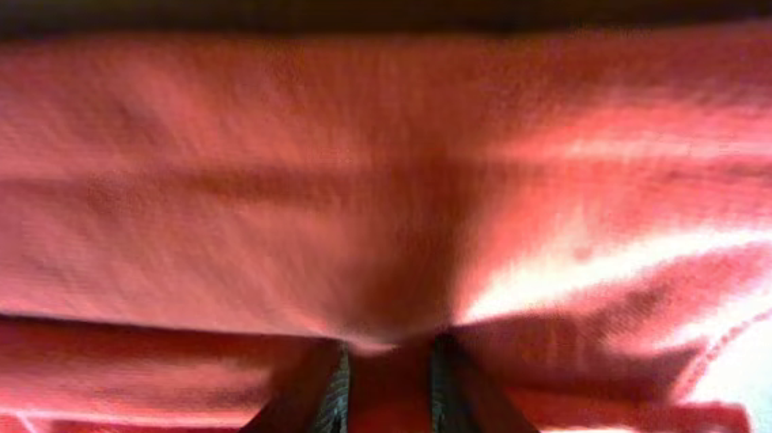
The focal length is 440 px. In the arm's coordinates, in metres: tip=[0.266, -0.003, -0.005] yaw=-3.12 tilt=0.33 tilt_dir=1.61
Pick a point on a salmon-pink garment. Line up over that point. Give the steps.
Salmon-pink garment: at (242, 197)
Going straight down, the gripper lands at: (386, 354)
Offset right in the image ≈ -0.025 m
Offset up in the image ≈ 0.038 m
Image right, in the arm's axes = (cos(yaw), sin(yaw)) = (cos(-3.12), sin(-3.12)) = (-1.000, -0.022)
Image up, in the arm's axes = (-sin(yaw), cos(yaw)) = (0.022, -1.000)
Move = offset right · image right + offset up · image up = -0.025 · (-1.000, -0.022) + 0.038 · (0.022, -1.000) = (0.026, -0.037) m
New position = tip + move = (0.266, -0.003) + (0.026, -0.037) = (0.292, -0.040) m
Length of the move = √(0.026² + (-0.037)²) = 0.045 m
Lined up already (within 0.02 m)? 0.045 ≥ 0.02, so no
